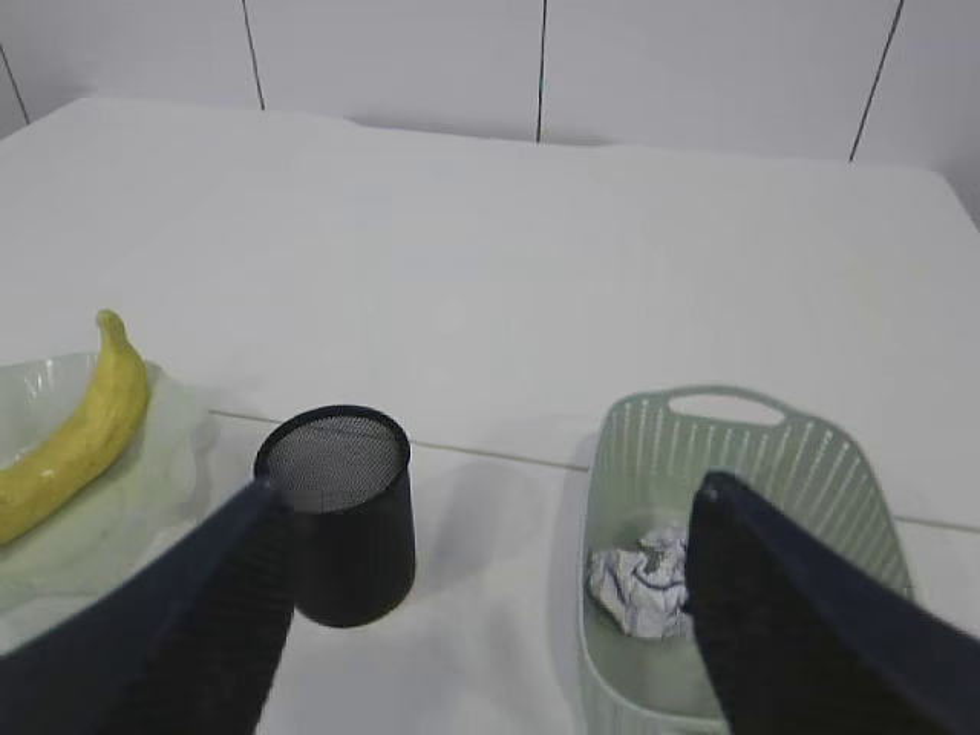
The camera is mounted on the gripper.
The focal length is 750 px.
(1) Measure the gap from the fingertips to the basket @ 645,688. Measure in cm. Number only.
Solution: 34.2
